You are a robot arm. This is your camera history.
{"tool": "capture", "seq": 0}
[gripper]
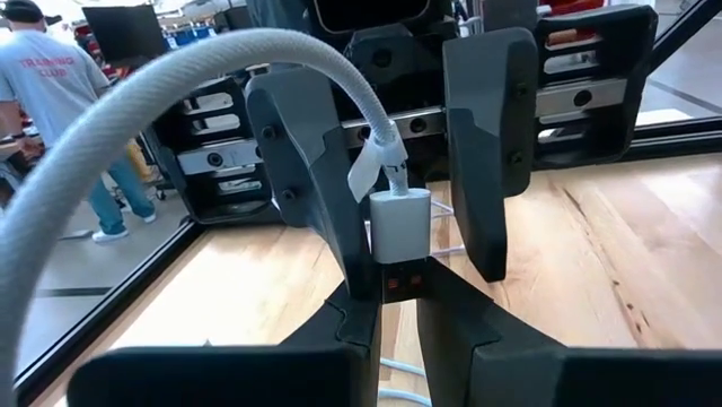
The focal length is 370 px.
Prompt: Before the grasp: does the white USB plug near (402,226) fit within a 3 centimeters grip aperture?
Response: yes

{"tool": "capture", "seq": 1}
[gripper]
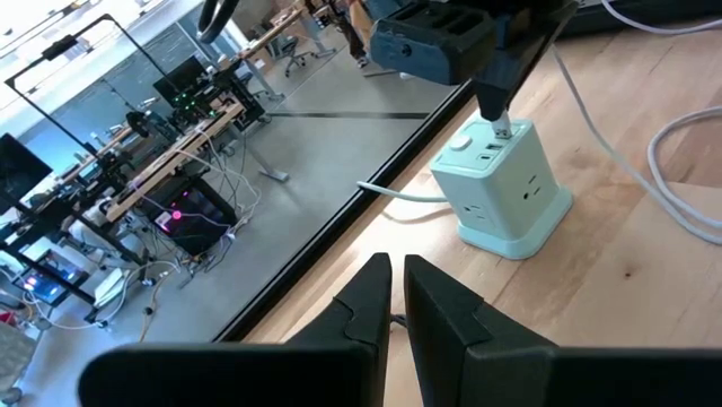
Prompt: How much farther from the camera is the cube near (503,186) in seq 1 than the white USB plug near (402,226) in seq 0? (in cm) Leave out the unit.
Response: 17.6

